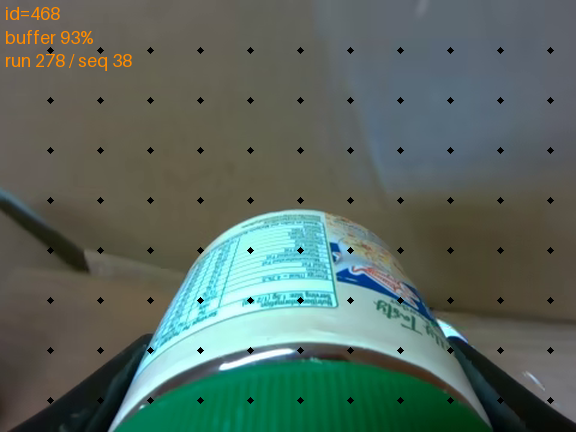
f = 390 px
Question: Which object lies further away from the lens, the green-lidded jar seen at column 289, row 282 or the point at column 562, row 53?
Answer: The point at column 562, row 53.

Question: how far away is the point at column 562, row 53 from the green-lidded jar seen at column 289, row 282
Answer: Around 12.9 cm.

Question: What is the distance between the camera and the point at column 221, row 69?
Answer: Around 19.7 cm.

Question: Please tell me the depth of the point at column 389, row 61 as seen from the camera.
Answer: Around 15.7 cm.

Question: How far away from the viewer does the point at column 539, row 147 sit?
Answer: Around 15.7 cm.

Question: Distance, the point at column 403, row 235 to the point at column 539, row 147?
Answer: Around 9.6 cm.

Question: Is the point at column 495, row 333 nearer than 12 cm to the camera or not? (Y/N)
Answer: N.

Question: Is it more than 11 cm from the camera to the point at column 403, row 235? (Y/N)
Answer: Y.

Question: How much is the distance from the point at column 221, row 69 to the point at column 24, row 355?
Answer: Around 48.6 cm.

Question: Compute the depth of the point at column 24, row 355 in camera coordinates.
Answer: Around 49.8 cm.

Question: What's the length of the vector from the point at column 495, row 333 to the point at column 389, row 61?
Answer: Around 19.5 cm.

